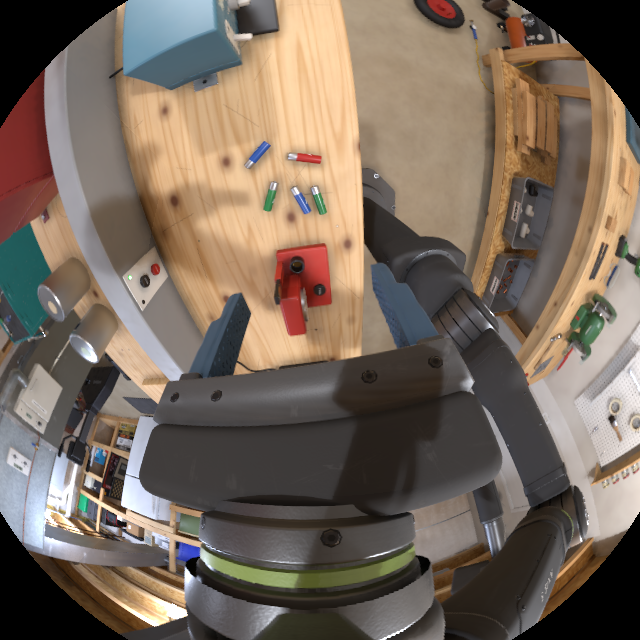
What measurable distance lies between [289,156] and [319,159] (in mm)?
45

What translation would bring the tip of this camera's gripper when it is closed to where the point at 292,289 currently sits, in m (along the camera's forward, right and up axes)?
(0.207, -0.035, 0.029)

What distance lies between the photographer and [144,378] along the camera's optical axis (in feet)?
2.02

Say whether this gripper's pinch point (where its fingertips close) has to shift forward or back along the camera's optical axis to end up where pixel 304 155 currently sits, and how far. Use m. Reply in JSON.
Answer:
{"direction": "forward", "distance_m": 0.117}

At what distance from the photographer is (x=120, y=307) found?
0.27 m

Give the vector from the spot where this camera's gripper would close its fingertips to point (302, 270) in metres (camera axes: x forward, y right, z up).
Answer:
(0.221, -0.021, 0.063)

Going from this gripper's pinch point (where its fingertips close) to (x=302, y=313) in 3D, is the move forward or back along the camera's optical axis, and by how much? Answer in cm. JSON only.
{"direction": "forward", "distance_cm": 21.5}

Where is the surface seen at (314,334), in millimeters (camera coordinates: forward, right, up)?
(534, -13, -34)

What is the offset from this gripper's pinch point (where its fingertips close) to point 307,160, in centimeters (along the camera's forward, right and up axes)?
(12.2, -0.9, 21.6)

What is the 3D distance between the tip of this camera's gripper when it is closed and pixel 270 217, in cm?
25.3

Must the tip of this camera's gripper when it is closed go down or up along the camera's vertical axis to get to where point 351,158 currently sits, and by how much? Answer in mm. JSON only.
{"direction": "up", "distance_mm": 231}

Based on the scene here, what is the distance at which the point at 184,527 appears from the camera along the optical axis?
5.642ft

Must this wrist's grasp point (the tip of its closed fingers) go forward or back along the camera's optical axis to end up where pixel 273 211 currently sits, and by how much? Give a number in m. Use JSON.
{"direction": "forward", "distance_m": 0.183}

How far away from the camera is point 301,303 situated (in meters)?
0.36

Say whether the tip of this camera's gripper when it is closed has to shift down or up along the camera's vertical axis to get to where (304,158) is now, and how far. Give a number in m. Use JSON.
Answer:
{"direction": "up", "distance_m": 0.217}

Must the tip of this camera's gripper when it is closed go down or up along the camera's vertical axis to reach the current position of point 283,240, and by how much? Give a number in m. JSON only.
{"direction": "up", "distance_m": 0.118}

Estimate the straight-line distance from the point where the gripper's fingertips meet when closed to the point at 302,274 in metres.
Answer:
0.26

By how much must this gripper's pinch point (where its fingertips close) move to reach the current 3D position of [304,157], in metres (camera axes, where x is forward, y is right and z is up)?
(0.118, -0.014, 0.219)
